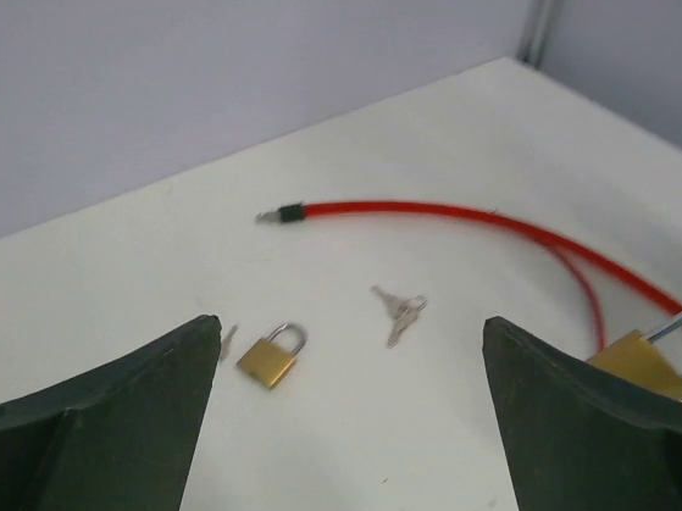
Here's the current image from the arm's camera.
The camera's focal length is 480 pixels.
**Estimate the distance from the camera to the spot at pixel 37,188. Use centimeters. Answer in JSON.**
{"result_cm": 48.6}

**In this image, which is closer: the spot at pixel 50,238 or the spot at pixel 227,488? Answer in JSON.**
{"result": "spot at pixel 227,488"}

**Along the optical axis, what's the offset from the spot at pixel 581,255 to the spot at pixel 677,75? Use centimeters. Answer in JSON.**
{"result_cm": 13.4}

